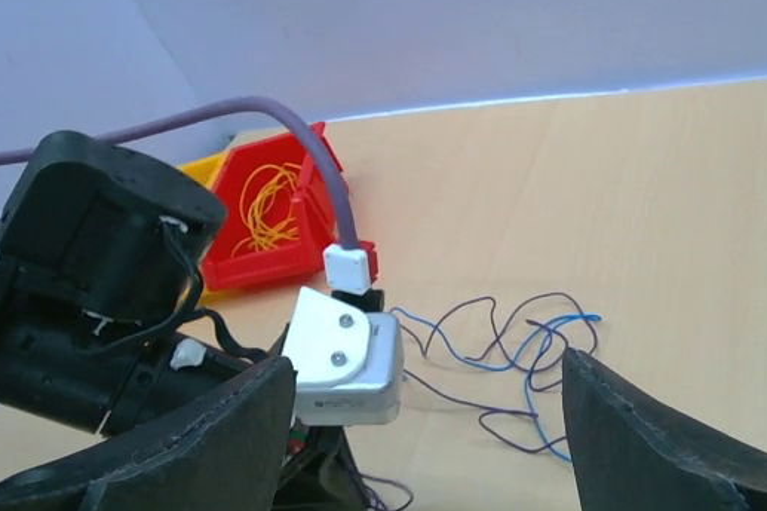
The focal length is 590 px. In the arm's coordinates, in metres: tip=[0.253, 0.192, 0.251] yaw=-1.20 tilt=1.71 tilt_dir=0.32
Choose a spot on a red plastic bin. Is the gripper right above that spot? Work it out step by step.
Red plastic bin: at (297, 259)
Spot straight below the gripper: below the image
Error right in the image ~ -0.208 m
Error up in the image ~ 0.337 m
Image right, in the arm's axes = (cos(yaw), sin(yaw)) = (cos(-1.20), sin(-1.20)) = (0.362, -0.932)
Image up, in the arm's axes = (-sin(yaw), cos(yaw)) = (0.932, 0.362)
Move = error right * image right + error up * image up = -0.208 * (0.362, -0.932) + 0.337 * (0.932, 0.362) = (0.239, 0.316) m
Goal = tip + move = (0.253, 0.192) + (0.239, 0.316) = (0.492, 0.508) m
Distance to move = sqrt(0.239**2 + 0.316**2) = 0.396 m
Lined up (within 0.02 m)? 0.396 >= 0.02, so no
